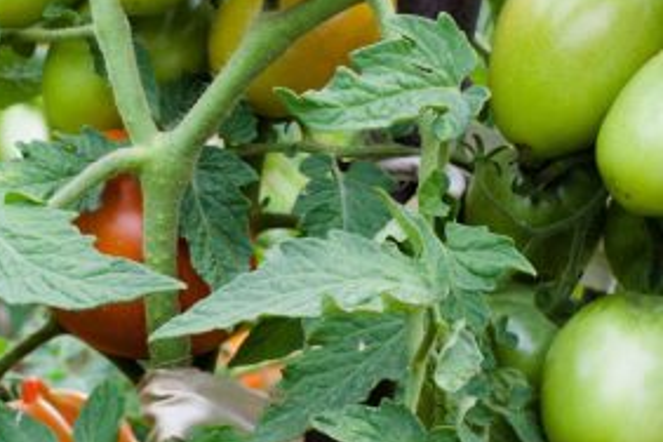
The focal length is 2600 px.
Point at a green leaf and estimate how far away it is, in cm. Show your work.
Location: (309, 283)
Edge pixels: (153, 335), (417, 264)
Span in the image = √((417 − 153)² + (335 − 264)²) = 273 px
Actual span ≈ 7.0 cm
Depth = focal length × actual span / span in the image = 2600 × 7.0 / 273 = 66.7 cm
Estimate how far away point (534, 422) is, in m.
0.815
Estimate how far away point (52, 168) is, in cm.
77.6
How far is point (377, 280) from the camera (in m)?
0.669
